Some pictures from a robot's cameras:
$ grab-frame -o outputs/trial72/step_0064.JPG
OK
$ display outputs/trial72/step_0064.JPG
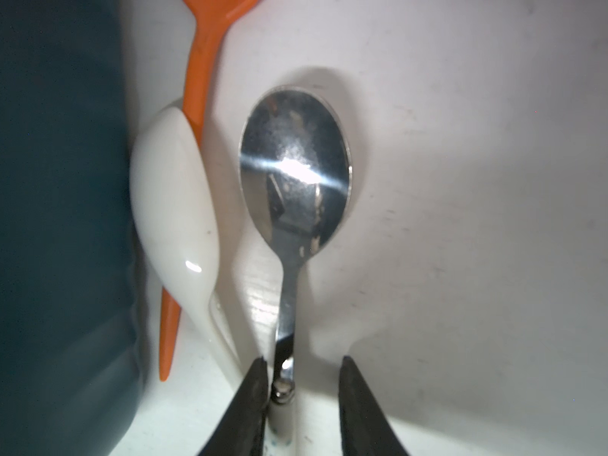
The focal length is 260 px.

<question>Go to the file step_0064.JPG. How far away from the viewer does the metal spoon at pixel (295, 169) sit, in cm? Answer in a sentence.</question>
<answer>The photo places the metal spoon at pixel (295, 169) at a depth of 7.3 cm.</answer>
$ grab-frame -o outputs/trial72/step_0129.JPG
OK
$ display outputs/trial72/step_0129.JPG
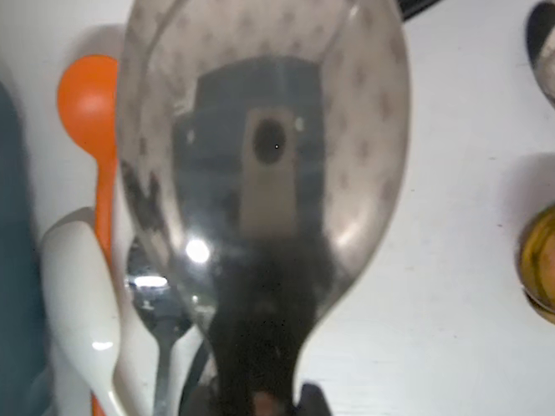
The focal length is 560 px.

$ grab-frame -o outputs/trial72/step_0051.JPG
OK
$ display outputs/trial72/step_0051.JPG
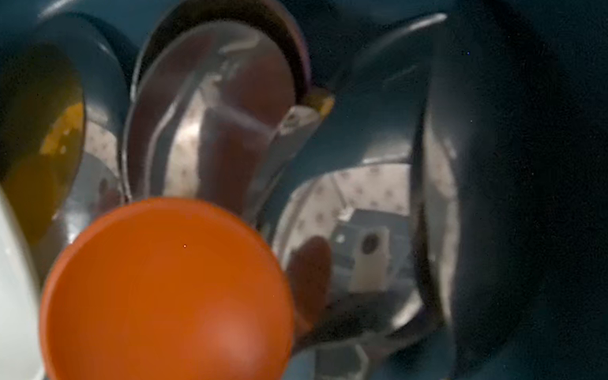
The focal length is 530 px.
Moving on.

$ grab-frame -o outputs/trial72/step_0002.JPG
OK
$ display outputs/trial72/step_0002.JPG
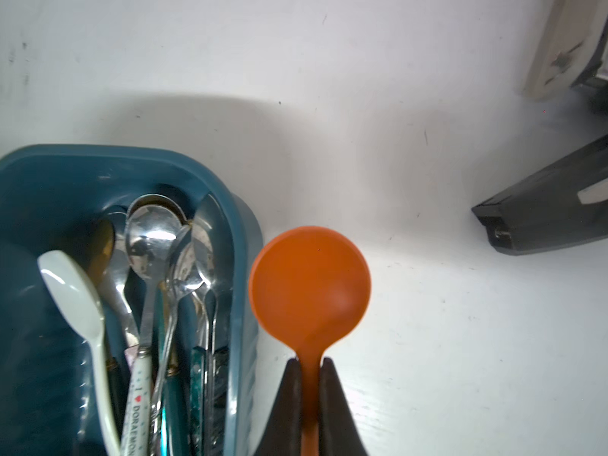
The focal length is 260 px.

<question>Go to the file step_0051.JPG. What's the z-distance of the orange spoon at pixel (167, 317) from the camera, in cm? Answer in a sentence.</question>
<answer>The distance from the camera to the orange spoon at pixel (167, 317) is 8.1 cm.</answer>
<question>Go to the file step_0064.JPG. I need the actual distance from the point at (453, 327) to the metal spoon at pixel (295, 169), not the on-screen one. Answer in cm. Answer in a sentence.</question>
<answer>The distance of the point at (453, 327) from the metal spoon at pixel (295, 169) is about 6.9 cm.</answer>
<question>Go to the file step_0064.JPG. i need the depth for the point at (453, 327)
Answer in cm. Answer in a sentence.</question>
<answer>The camera is separated from the point at (453, 327) by 8.4 cm.</answer>
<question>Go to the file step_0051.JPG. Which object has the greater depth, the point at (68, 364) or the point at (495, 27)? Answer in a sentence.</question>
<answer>Comparing the point at (68, 364) with the point at (495, 27), the object at greater depth is the point at (495, 27).</answer>
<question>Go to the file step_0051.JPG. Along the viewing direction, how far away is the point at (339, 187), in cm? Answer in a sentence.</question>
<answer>The z-distance from the camera to the point at (339, 187) is 10.7 cm.</answer>
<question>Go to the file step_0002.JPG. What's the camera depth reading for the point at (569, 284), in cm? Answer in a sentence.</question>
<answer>The point at (569, 284) lies at roughly 15.9 cm from the camera.</answer>
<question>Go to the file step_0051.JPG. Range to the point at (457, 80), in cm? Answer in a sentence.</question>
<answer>From where the picture was taken, the point at (457, 80) is about 10.3 cm away.</answer>
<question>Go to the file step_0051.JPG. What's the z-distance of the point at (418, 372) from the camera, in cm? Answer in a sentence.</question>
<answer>From the lens, the point at (418, 372) is about 12.0 cm away.</answer>
